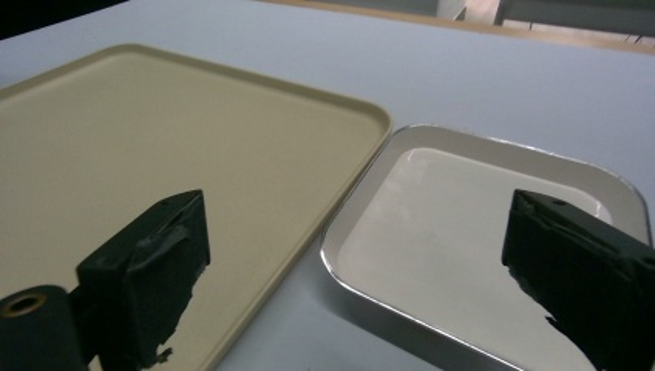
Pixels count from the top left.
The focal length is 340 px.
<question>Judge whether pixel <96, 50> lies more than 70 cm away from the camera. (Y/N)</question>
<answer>N</answer>
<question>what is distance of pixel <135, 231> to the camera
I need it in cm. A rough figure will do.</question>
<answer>7 cm</answer>
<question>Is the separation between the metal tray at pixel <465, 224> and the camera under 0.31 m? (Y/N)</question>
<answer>Y</answer>
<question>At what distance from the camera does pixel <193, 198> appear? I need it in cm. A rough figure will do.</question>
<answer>8 cm</answer>
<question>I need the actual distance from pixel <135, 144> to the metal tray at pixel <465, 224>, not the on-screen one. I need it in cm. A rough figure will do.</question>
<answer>26 cm</answer>
